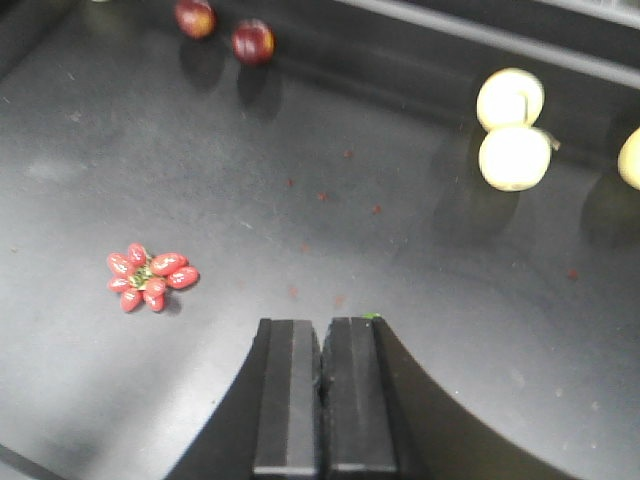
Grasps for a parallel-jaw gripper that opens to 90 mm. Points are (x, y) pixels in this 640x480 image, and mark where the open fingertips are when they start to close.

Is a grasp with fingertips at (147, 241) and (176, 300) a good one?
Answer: Yes

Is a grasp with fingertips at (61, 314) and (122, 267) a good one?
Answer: No

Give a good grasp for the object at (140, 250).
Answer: [[142, 242], [174, 300]]

